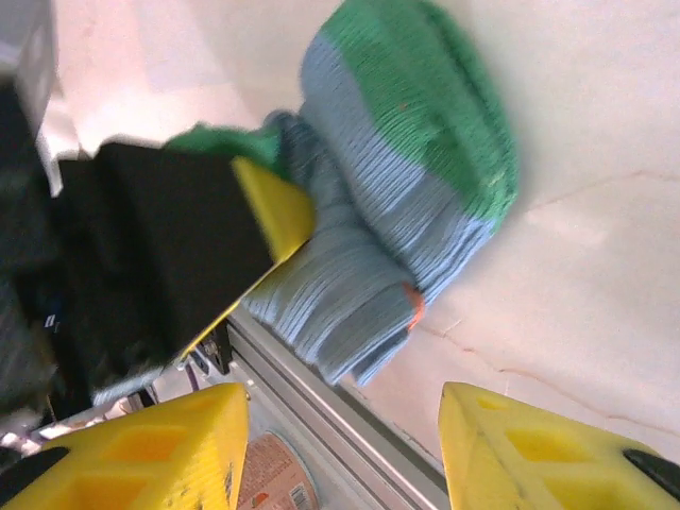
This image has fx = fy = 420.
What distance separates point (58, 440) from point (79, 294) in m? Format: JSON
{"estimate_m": 0.045}
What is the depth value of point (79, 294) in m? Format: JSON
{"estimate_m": 0.103}
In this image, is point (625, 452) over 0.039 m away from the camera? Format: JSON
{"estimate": true}
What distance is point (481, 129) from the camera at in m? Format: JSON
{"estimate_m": 0.104}
